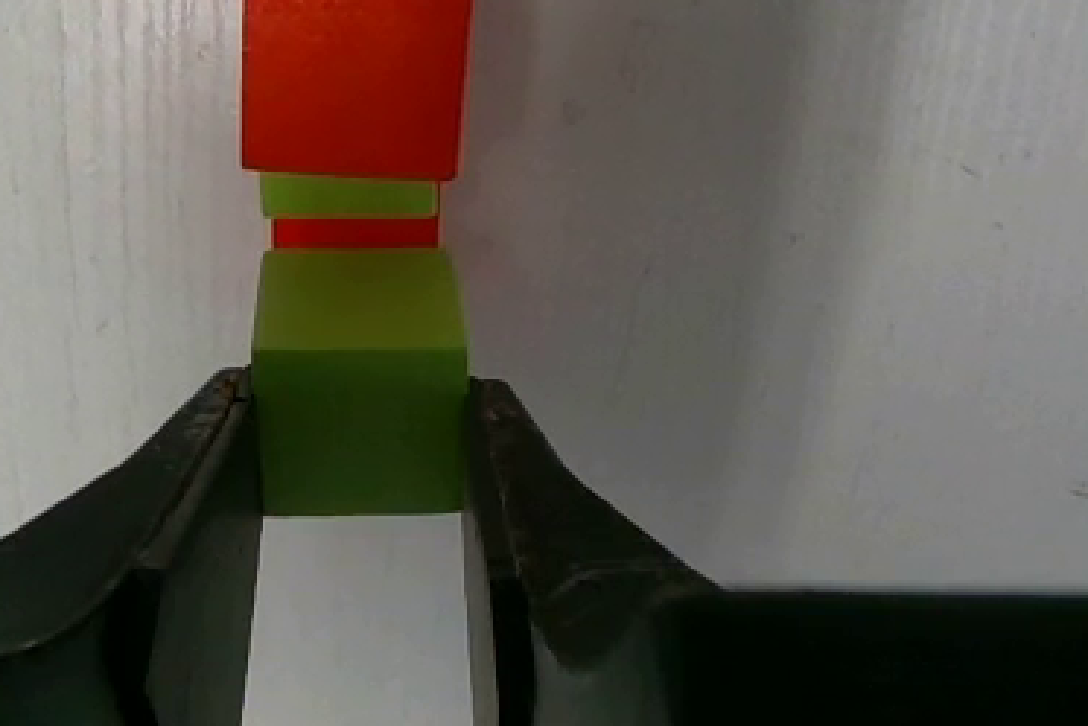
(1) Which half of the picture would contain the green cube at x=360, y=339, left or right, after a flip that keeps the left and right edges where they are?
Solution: left
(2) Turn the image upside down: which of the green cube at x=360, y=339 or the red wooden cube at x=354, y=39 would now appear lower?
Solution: the red wooden cube
